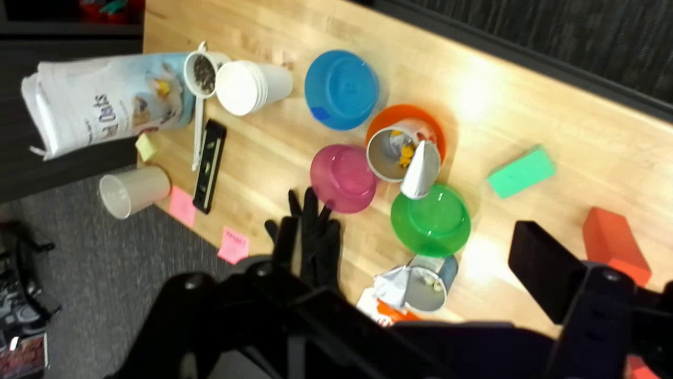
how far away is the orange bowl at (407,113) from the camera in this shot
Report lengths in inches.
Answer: 21.4 in.
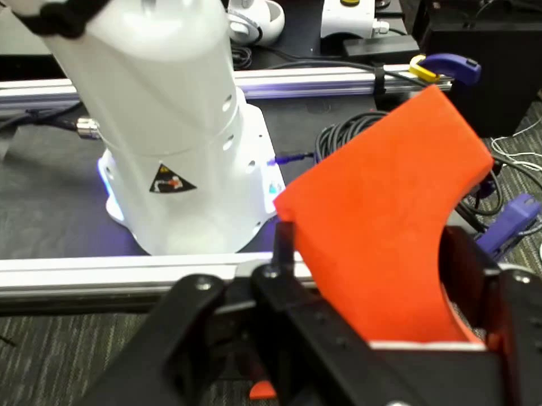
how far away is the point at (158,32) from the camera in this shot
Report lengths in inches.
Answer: 9.6 in.
